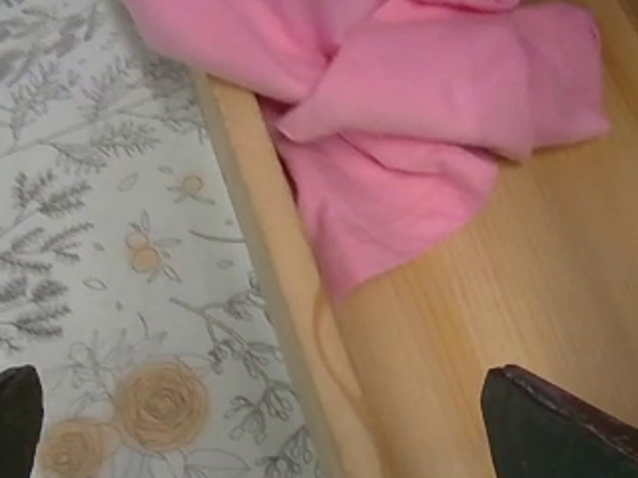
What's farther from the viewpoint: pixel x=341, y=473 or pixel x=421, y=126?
pixel x=421, y=126
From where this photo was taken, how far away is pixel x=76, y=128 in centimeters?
36.6
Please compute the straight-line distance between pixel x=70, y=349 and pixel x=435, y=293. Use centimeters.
16.0
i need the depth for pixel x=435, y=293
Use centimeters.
34.7
